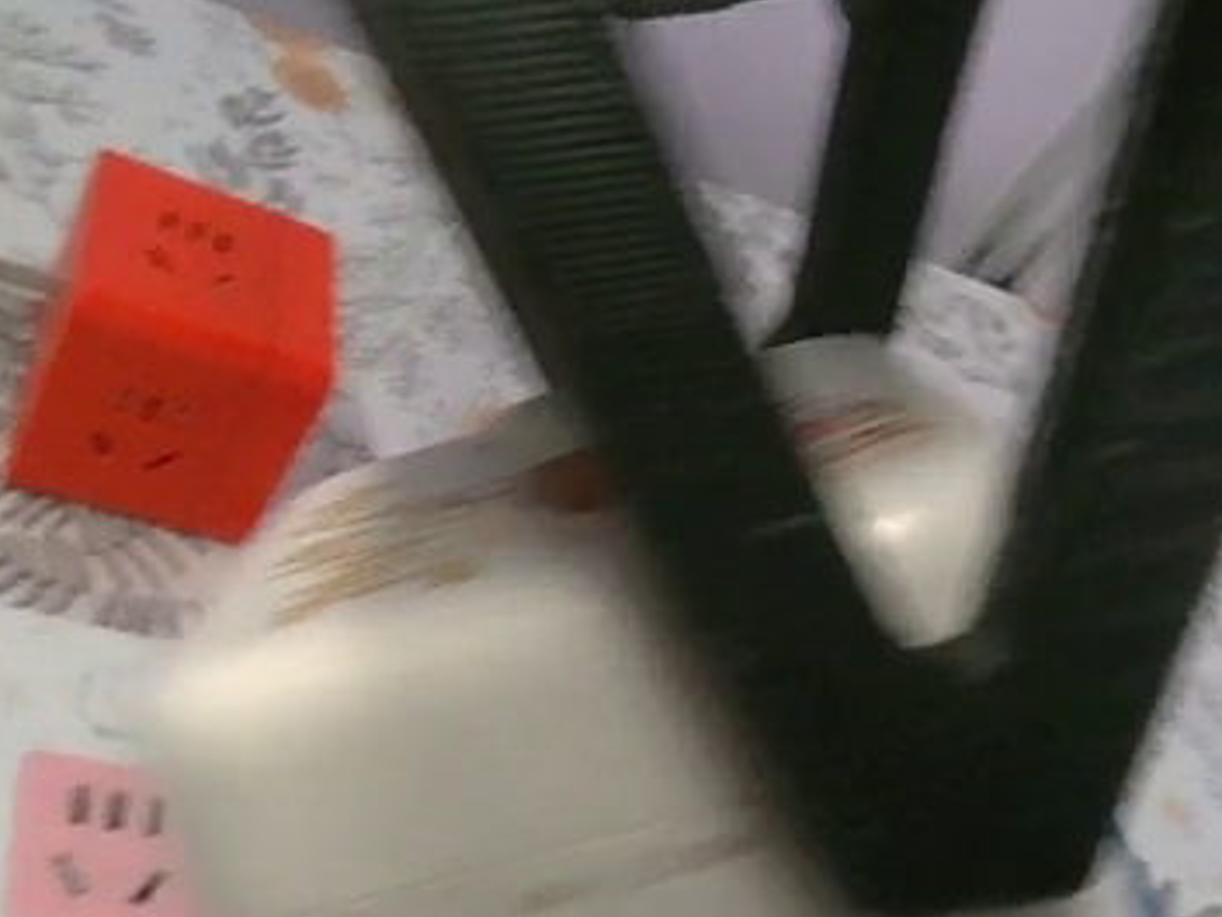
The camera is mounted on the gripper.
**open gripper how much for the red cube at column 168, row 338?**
Around 6.2 centimetres.

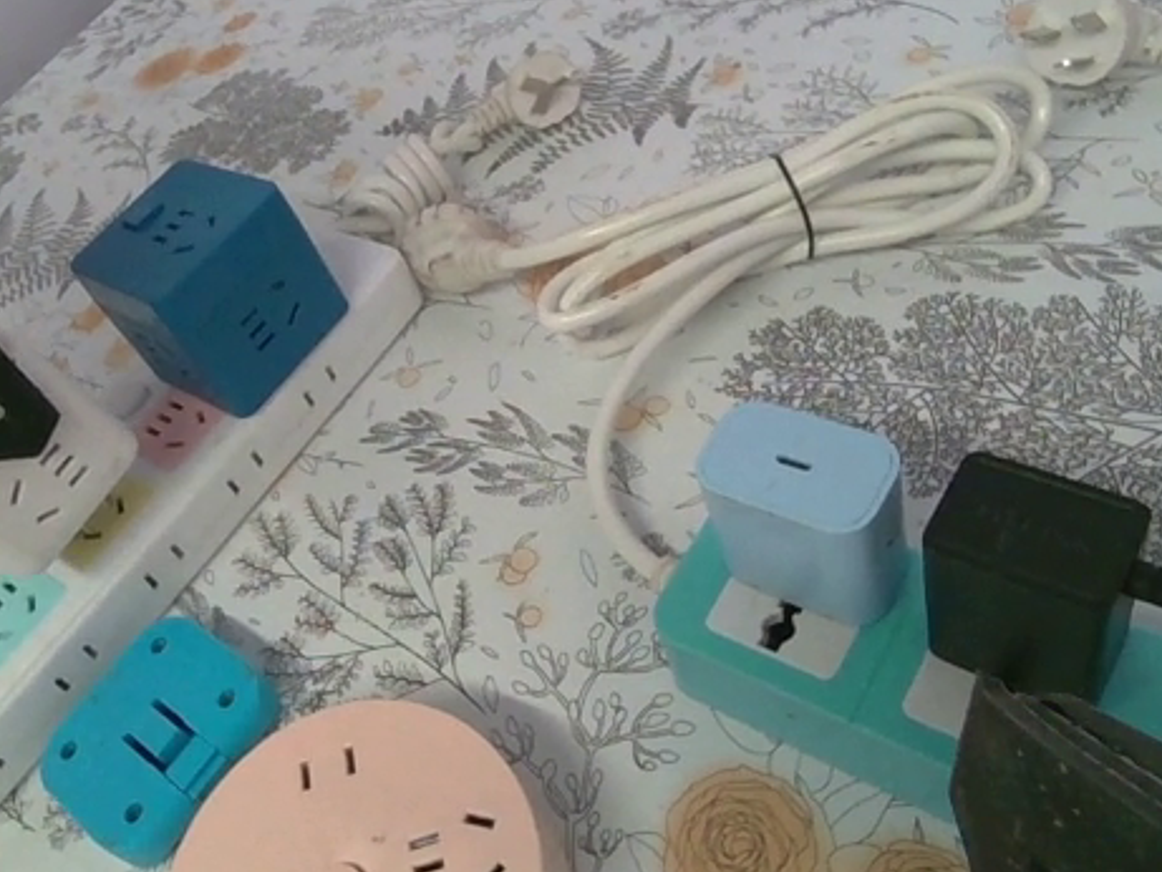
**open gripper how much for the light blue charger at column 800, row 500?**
Around 4.6 centimetres.

